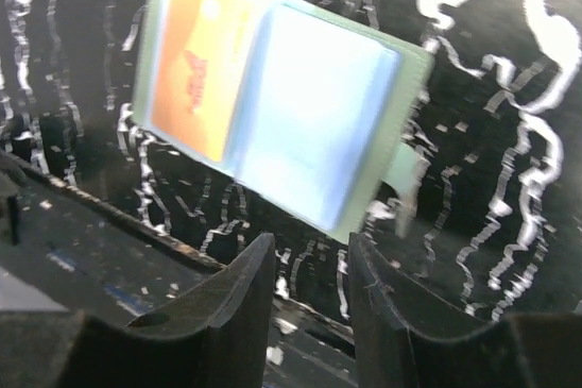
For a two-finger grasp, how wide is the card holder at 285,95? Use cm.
9.8 cm
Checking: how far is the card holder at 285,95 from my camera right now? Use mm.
202 mm
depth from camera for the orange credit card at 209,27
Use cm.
21.1 cm
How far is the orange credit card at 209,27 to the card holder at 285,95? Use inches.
2.2 in
